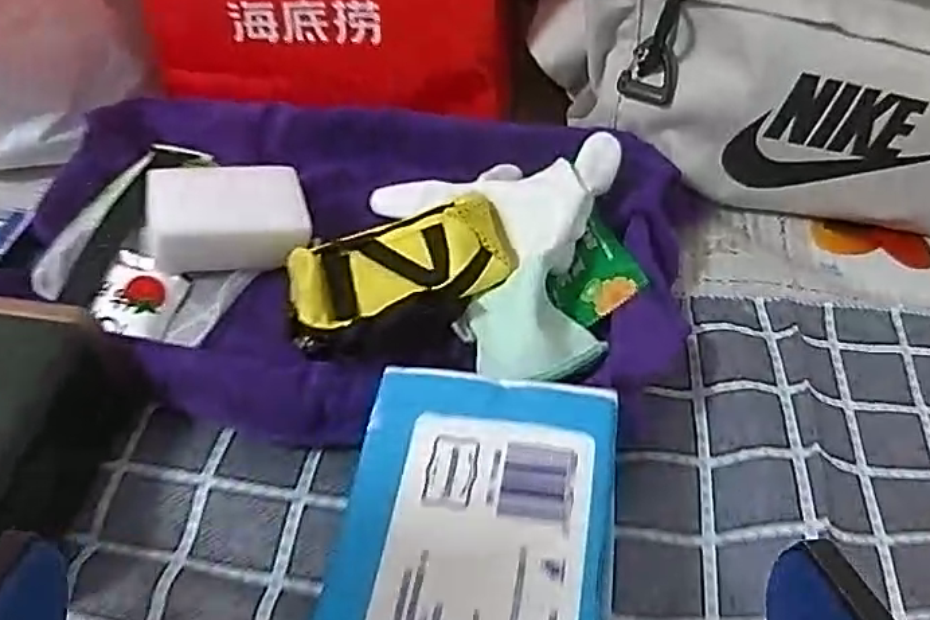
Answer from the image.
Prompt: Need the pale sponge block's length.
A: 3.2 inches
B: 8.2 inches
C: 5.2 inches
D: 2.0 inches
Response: A: 3.2 inches

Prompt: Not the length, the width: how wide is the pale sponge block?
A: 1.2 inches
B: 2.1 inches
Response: B: 2.1 inches

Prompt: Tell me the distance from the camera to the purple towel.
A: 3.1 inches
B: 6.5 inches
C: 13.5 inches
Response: C: 13.5 inches

